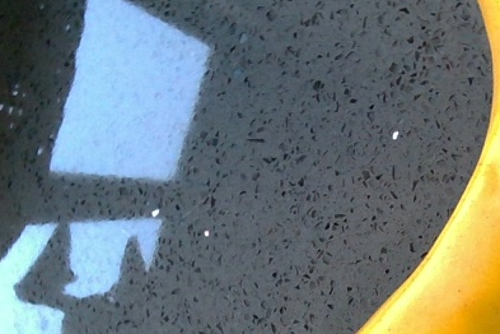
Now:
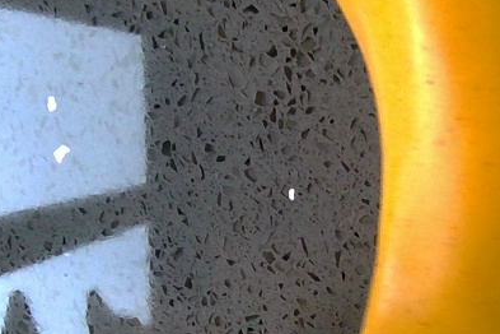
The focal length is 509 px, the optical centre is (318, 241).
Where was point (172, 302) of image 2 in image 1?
[284, 193]
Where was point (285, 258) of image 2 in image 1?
[377, 177]
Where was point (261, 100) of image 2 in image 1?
[393, 68]
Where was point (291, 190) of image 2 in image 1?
[396, 132]
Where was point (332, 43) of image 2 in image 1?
[451, 44]
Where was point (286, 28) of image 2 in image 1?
[424, 27]
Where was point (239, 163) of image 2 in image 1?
[365, 107]
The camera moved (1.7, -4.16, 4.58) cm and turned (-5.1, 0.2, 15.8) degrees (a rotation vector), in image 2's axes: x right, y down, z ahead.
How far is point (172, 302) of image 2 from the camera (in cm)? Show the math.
Same point in image 1: (284, 193)
Lens distortion: small
Corrected for the turn = (284, 193) rotated by (5.1, -0.2, -15.8) degrees = (264, 159)
Parallax in y = 159 − 302 = -143 px
Pixels from centre = 159 − 241 = -82 px
Depth = (focal length × move down − pixels from centre × move ahead) ÷ parallax = (509 × (-4.16) − (-82) × 4.58) ÷ (-143) = (-2117.44 − (-375.56)) ÷ (-143) = -1741.88 ÷ (-143) = 12.2 cm
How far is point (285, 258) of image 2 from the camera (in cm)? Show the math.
Same point in image 1: (377, 177)
Lens distortion: small
Corrected for the turn = (377, 177) rotated by (5.1, -0.2, -15.8) degrees = (350, 117)
Parallax in y = 117 − 258 = -141 px
Pixels from centre = 117 − 241 = -124 px
Depth = (focal length × move down − pixels from centre × move ahead) ÷ parallax = (509 × (-4.16) − (-124) × 4.58) ÷ (-141) = (-2117.44 − (-567.92)) ÷ (-141) = -1549.52 ÷ (-141) = 11.0 cm
